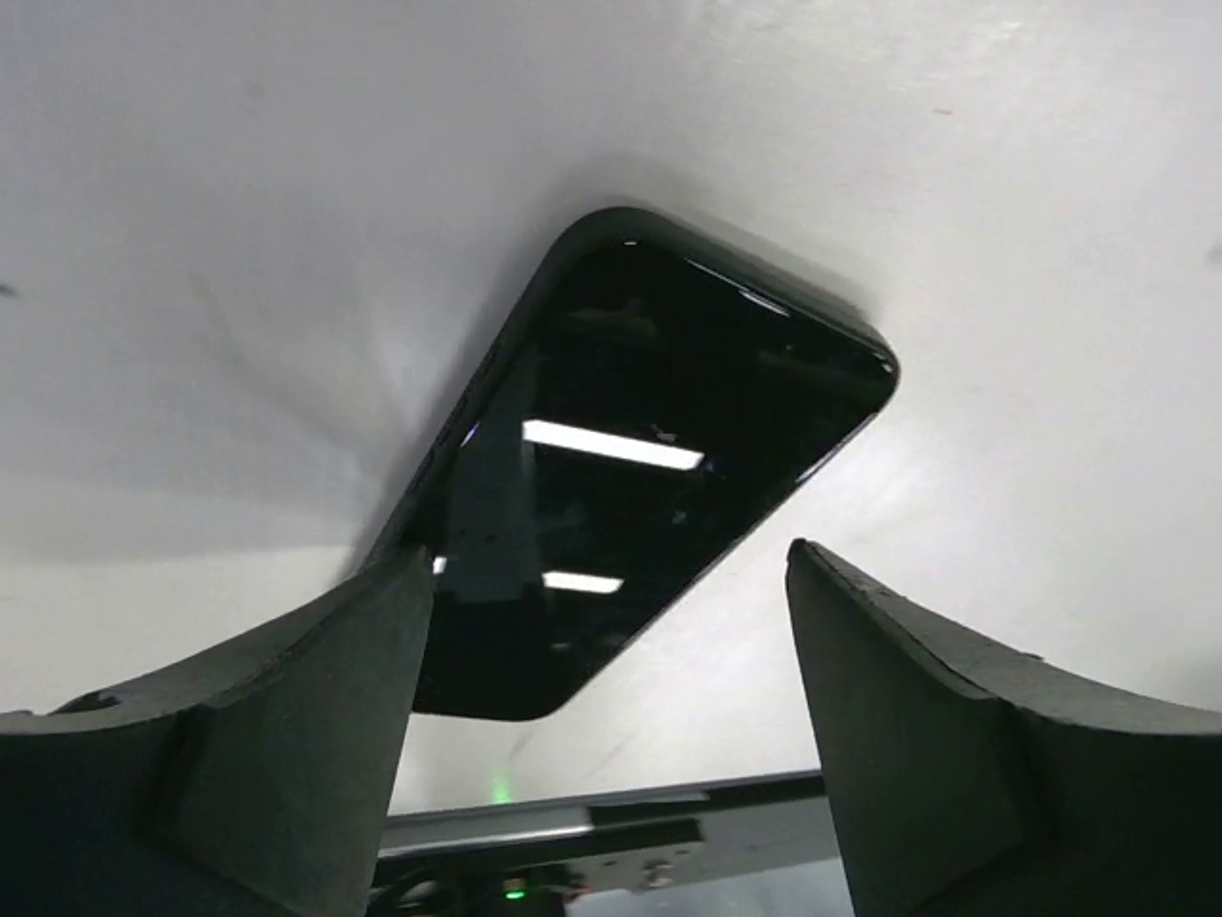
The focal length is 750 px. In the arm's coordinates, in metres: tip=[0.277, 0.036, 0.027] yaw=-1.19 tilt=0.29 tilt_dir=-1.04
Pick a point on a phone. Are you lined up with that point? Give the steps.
Phone: pixel (640, 469)
Spot straight below the gripper: (598, 532)
Offset right in the picture: about 0.008 m
Offset up in the picture: about 0.017 m
Picture right, in the arm's axes = (cos(yaw), sin(yaw)) = (cos(-1.19), sin(-1.19)) = (0.372, -0.928)
Picture up, in the arm's axes = (-sin(yaw), cos(yaw)) = (0.928, 0.372)
Move = offset right * picture right + offset up * picture up = 0.008 * (0.372, -0.928) + 0.017 * (0.928, 0.372) = (0.019, -0.001) m
Target = tip + move = (0.277, 0.036) + (0.019, -0.001) = (0.296, 0.035) m
Distance to move = sqrt(0.019^2 + (-0.001)^2) = 0.019 m
Lined up (within 0.02 m)? 0.019 < 0.02, so yes
